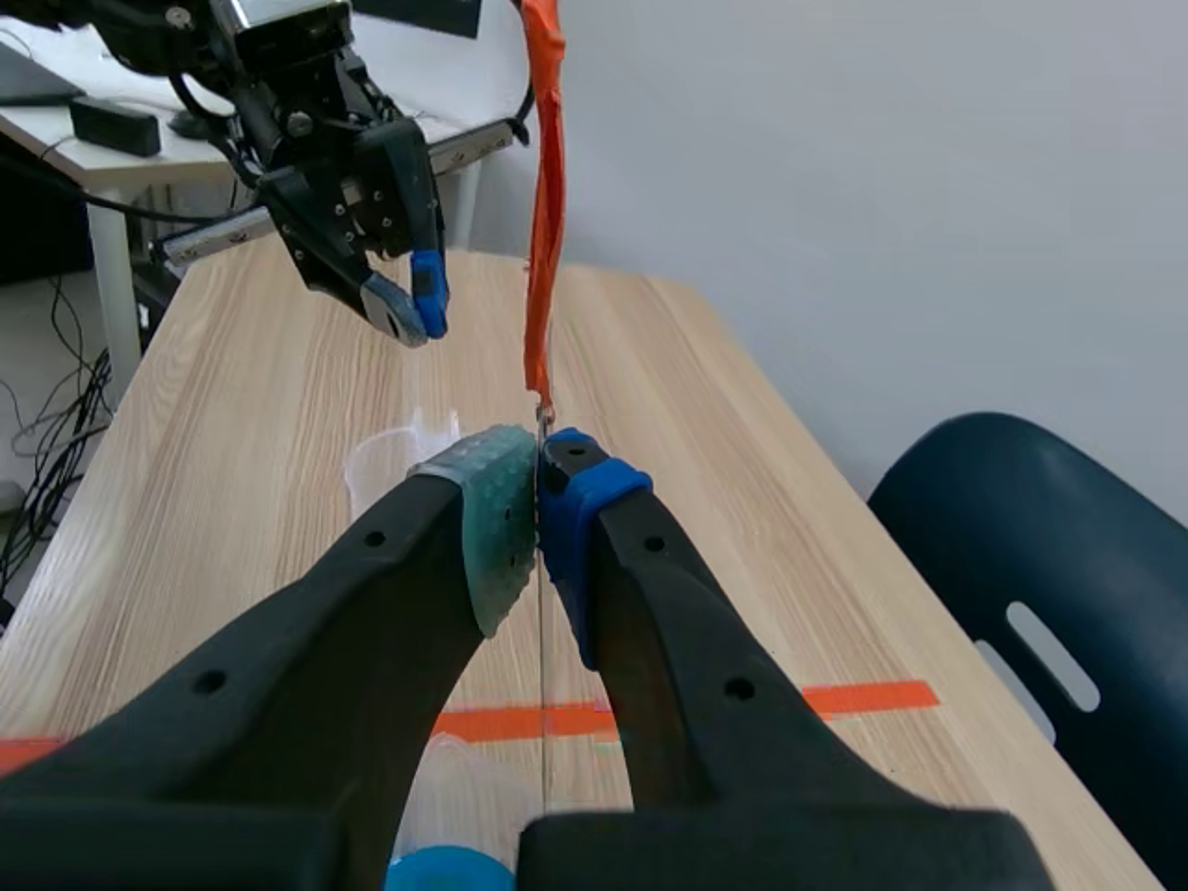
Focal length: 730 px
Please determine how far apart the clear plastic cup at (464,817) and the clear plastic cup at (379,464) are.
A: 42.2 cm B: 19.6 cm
B

